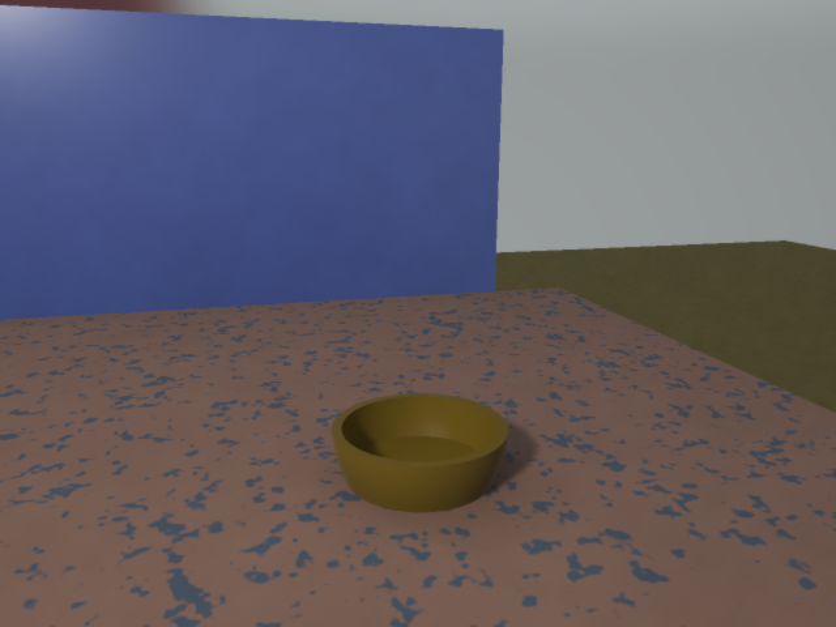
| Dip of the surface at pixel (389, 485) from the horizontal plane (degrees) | 78 |
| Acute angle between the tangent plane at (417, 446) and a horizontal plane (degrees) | 0 |
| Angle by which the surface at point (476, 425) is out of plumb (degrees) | 11 |
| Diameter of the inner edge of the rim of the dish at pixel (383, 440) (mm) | 65 |
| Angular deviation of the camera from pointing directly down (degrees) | 75 |
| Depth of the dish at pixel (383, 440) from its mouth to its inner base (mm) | 18 |
